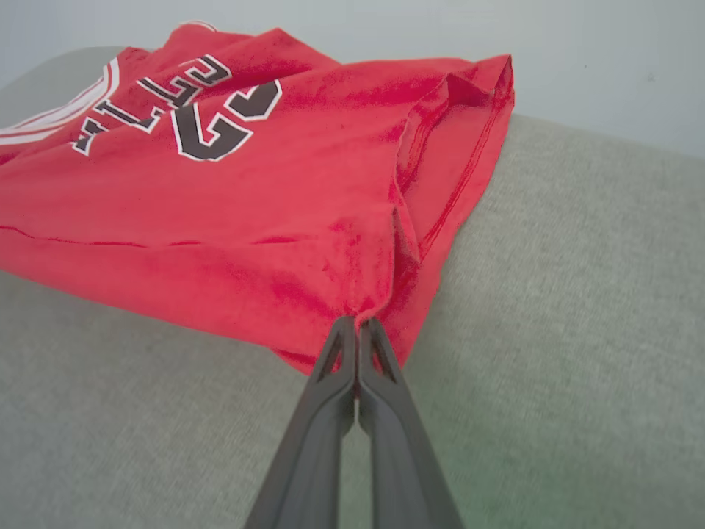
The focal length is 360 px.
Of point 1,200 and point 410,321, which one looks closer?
point 410,321

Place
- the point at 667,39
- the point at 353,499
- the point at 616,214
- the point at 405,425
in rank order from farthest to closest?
1. the point at 667,39
2. the point at 616,214
3. the point at 353,499
4. the point at 405,425

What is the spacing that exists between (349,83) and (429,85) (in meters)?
0.058

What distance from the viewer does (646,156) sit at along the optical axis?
243mm

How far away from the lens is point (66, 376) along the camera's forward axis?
193mm

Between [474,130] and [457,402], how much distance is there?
0.176 meters

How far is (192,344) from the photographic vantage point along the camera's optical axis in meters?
0.189

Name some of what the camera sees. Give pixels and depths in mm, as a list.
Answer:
- garment (237, 205): 223 mm

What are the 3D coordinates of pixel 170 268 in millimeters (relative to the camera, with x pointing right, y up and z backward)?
(-97, -2, -192)

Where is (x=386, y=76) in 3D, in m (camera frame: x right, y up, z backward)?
(0.024, 0.133, -0.267)

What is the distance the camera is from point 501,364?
0.160 m

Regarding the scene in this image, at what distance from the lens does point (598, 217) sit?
0.208m

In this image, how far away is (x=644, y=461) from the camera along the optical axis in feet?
0.431

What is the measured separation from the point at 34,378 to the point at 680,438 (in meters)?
0.318

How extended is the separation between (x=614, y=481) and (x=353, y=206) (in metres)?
0.169

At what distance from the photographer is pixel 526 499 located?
13.0 cm

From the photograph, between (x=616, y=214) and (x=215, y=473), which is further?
(x=616, y=214)

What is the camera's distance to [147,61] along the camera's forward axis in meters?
0.348
